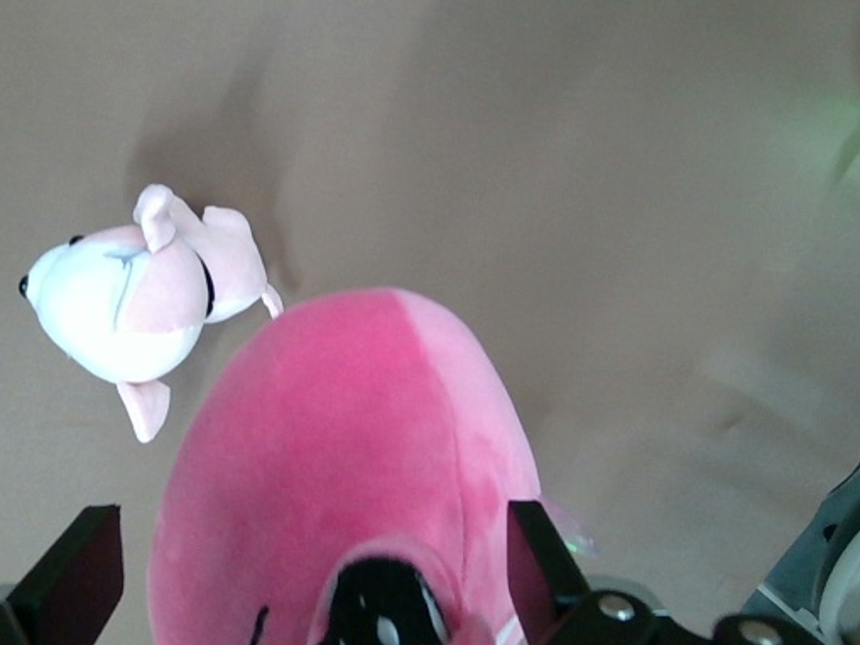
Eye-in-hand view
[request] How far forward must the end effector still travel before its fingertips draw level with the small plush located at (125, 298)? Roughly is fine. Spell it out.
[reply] twenty-four centimetres
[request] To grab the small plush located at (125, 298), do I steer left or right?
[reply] left
